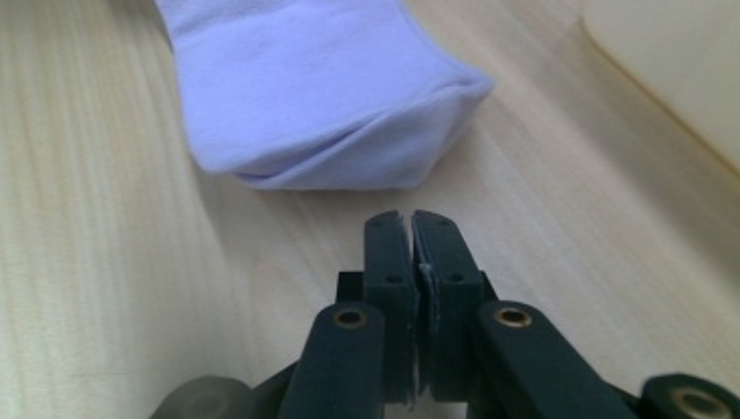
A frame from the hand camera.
As the crow flies, the sock located at (315, 71) to point (301, 250) is 5.7cm.
Going straight from point (281, 35) to point (49, 389) covers 12.5cm.
In camera coordinates, point (27, 254) has a depth of 12.6cm.
In camera coordinates, point (49, 389) has a depth of 10.6cm.
The z-distance from the camera to point (281, 35) is 15.4cm.
From where the picture was taken, point (684, 164) is about 12.7cm away.
